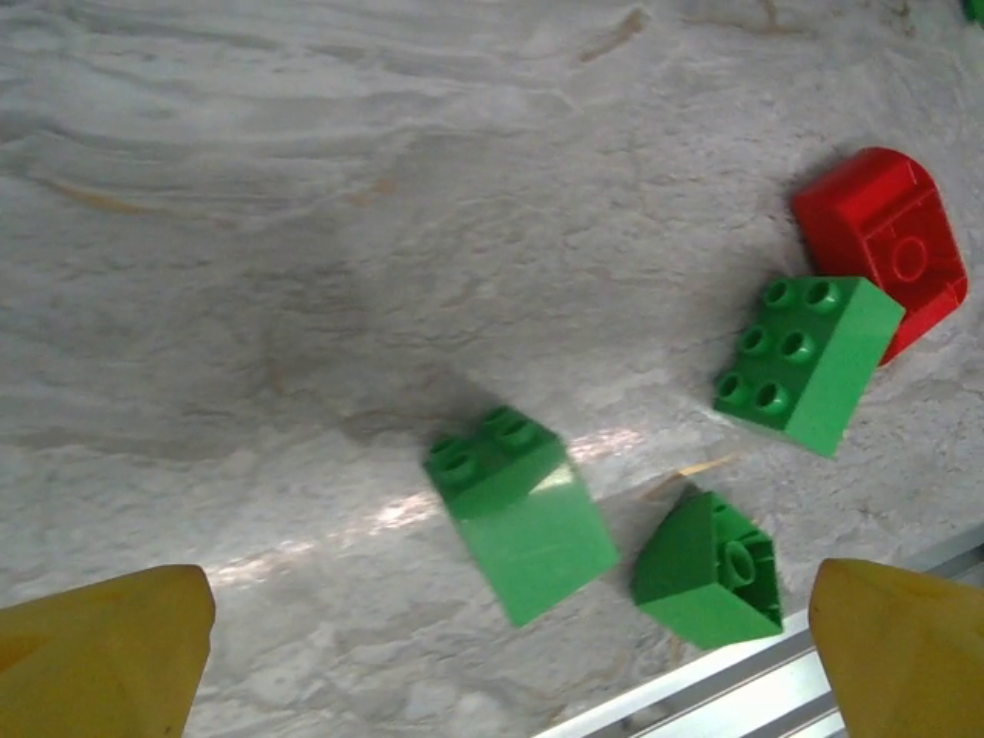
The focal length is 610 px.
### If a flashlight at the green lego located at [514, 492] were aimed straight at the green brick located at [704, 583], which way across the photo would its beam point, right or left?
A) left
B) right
B) right

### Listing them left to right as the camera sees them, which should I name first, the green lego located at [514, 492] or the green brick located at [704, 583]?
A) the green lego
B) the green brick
A) the green lego

